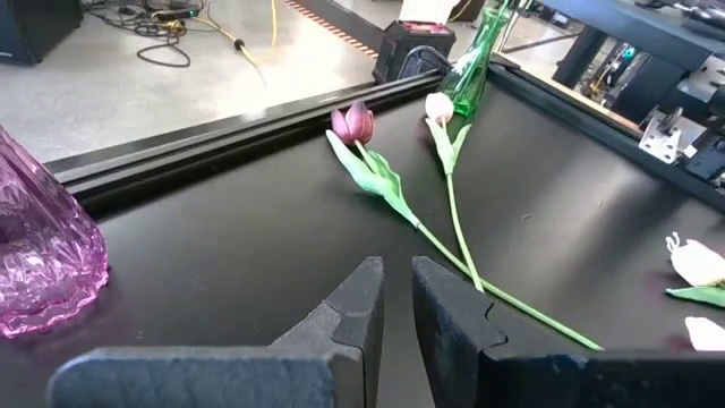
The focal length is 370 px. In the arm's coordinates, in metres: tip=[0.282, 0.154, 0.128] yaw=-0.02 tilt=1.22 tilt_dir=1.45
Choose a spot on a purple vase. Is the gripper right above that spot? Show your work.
Purple vase: at (53, 268)
Where the gripper would land: below the picture
Gap right in the picture ≈ -0.143 m
Gap up in the picture ≈ 0.044 m
Picture right, in the arm's axes = (cos(yaw), sin(yaw)) = (cos(-0.02), sin(-0.02)) = (1.000, -0.020)
Picture up, in the arm's axes = (-sin(yaw), cos(yaw)) = (0.020, 1.000)
Move = gap right × picture right + gap up × picture up = -0.143 × (1.000, -0.020) + 0.044 × (0.020, 1.000) = (-0.142, 0.047) m
Goal = tip + move = (0.282, 0.154) + (-0.142, 0.047) = (0.140, 0.201) m
Distance to move = √((-0.142)² + 0.047²) = 0.150 m
Lined up (within 0.02 m)? 0.150 ≥ 0.02, so no
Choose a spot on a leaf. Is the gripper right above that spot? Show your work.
Leaf: at (446, 154)
Where the gripper would land: below the picture
Gap right in the picture ≈ 0.110 m
Gap up in the picture ≈ 0.267 m
Picture right, in the arm's axes = (cos(yaw), sin(yaw)) = (cos(-0.02), sin(-0.02)) = (1.000, -0.020)
Picture up, in the arm's axes = (-sin(yaw), cos(yaw)) = (0.020, 1.000)
Move = gap right × picture right + gap up × picture up = 0.110 × (1.000, -0.020) + 0.267 × (0.020, 1.000) = (0.115, 0.265) m
Goal = tip + move = (0.282, 0.154) + (0.115, 0.265) = (0.397, 0.419) m
Distance to move = √(0.115² + 0.265²) = 0.289 m
Lined up (within 0.02 m)? 0.289 ≥ 0.02, so no
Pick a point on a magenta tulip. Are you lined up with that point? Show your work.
Magenta tulip: at (354, 126)
Where the gripper would land: below the picture
Gap right in the picture ≈ 0.004 m
Gap up in the picture ≈ 0.261 m
Picture right, in the arm's axes = (cos(yaw), sin(yaw)) = (cos(-0.02), sin(-0.02)) = (1.000, -0.020)
Picture up, in the arm's axes = (-sin(yaw), cos(yaw)) = (0.020, 1.000)
Move = gap right × picture right + gap up × picture up = 0.004 × (1.000, -0.020) + 0.261 × (0.020, 1.000) = (0.009, 0.261) m
Goal = tip + move = (0.282, 0.154) + (0.009, 0.261) = (0.291, 0.415) m
Distance to move = √(0.009² + 0.261²) = 0.261 m
Lined up (within 0.02 m)? 0.261 ≥ 0.02, so no
